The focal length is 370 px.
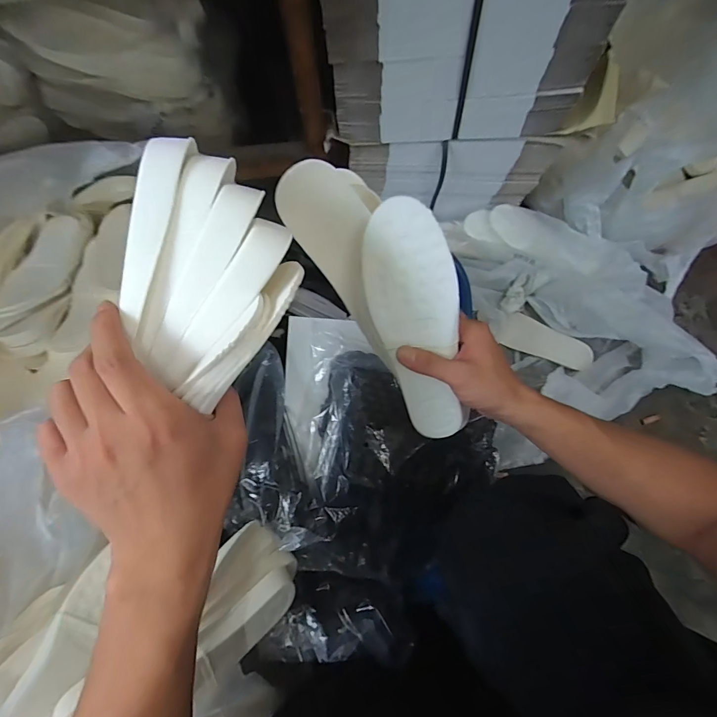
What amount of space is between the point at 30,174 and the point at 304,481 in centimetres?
66.6

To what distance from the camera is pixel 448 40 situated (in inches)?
18.80

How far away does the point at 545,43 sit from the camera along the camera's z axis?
48.1cm

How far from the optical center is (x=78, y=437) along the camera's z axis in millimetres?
207

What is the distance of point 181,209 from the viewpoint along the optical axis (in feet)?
0.759

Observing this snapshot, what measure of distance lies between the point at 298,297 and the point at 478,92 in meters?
0.460

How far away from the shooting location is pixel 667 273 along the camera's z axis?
72.9 centimetres

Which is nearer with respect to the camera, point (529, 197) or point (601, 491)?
point (601, 491)

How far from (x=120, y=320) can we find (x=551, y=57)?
0.608m

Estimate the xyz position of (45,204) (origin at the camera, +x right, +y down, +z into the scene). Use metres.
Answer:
(-0.528, -0.260, 0.632)

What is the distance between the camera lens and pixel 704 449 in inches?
30.49

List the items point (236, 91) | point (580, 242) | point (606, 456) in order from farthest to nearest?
point (236, 91) → point (580, 242) → point (606, 456)

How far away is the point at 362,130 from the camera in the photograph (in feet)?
2.023

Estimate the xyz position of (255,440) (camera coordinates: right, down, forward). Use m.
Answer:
(-0.144, 0.116, 0.527)

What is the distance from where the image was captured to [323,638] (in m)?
0.447

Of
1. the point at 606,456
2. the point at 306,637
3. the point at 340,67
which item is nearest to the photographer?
the point at 606,456

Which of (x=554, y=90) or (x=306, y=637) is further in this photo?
(x=554, y=90)

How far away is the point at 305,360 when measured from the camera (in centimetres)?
60.7

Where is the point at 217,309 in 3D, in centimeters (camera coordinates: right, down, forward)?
(-8.8, -3.1, 23.5)

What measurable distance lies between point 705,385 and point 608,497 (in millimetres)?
439

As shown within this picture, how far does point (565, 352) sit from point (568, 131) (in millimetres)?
400

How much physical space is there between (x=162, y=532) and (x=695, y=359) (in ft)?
2.799

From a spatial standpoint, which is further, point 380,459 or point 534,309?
point 534,309
